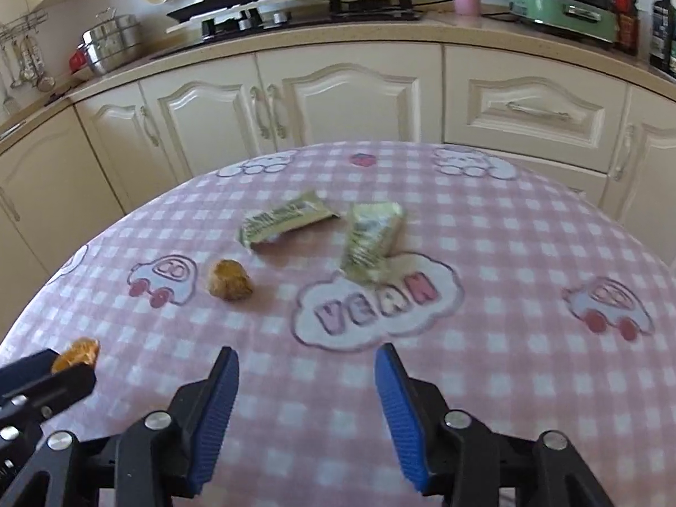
Would a robot be mistaken if it reported that the peel at x=77, y=351 appears left of the brown scrap at x=230, y=280 in the camera image?
(1) yes (2) no
2
Which way would a fan aimed from the peel at x=77, y=351 at the brown scrap at x=230, y=280 push the air, left or right as seen by the camera?
(1) right (2) left
1
